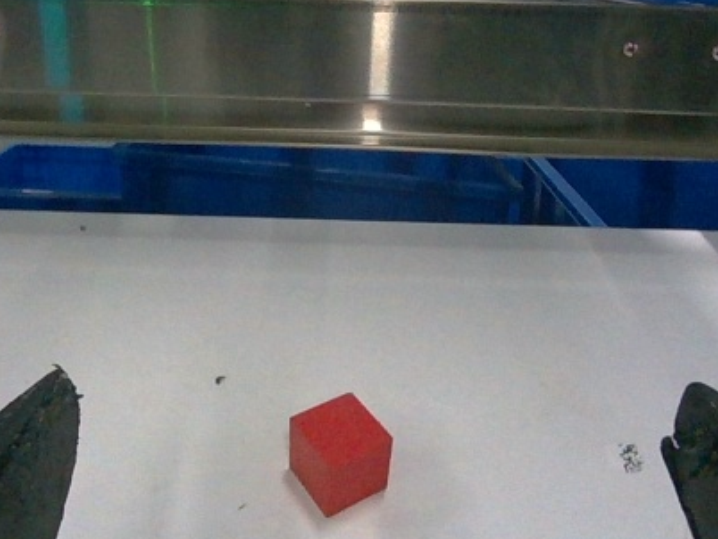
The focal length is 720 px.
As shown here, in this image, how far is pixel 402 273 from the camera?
50.8cm

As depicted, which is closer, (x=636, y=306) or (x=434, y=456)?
(x=434, y=456)

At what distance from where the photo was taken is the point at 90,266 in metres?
0.489

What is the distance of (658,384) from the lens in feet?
1.415

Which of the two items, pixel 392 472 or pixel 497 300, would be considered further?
pixel 497 300

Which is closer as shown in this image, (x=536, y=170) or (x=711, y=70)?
(x=711, y=70)

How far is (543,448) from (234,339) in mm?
185

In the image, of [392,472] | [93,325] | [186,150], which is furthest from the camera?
[186,150]

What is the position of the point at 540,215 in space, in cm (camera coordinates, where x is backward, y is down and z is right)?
(-88.0, -6.6, 21.7)

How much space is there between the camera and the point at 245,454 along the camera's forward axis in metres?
0.361

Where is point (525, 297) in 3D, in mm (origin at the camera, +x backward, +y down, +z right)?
(-496, 18, 112)

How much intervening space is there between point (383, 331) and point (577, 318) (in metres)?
0.130

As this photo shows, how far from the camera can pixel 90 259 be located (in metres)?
0.498

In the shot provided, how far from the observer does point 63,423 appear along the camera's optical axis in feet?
0.304

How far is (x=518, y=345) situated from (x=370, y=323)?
0.301ft

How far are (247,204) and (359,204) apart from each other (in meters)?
0.132

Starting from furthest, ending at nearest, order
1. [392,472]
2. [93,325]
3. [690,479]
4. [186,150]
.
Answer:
[186,150], [93,325], [392,472], [690,479]

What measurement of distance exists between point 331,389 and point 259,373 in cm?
4.2

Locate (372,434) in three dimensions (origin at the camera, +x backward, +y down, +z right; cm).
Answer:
(-33.2, 7.5, 0.6)

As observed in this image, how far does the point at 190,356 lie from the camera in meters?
0.421

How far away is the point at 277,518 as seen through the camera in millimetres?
331

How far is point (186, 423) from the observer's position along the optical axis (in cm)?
37.5

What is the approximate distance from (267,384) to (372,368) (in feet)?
0.205
